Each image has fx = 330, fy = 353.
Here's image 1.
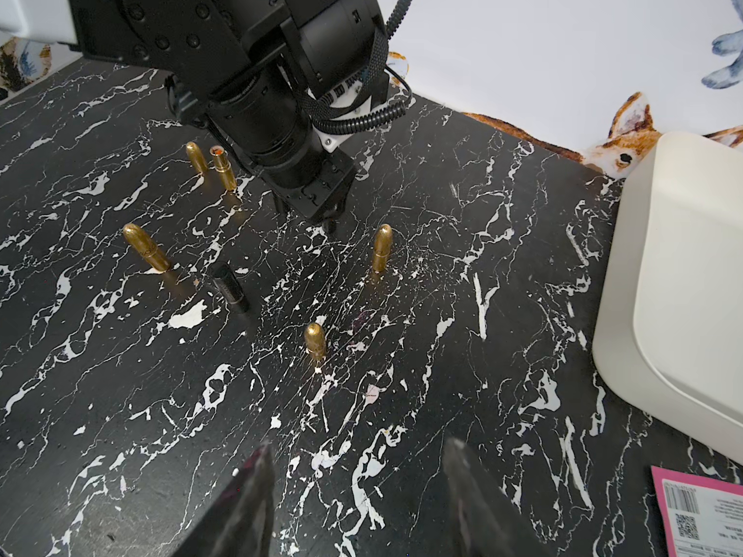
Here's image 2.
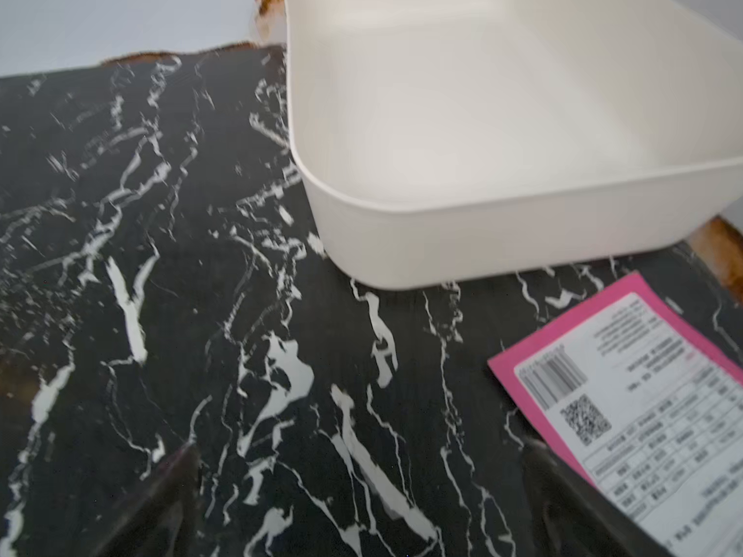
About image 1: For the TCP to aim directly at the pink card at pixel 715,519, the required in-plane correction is 12.9 in to the right and 9.4 in down.
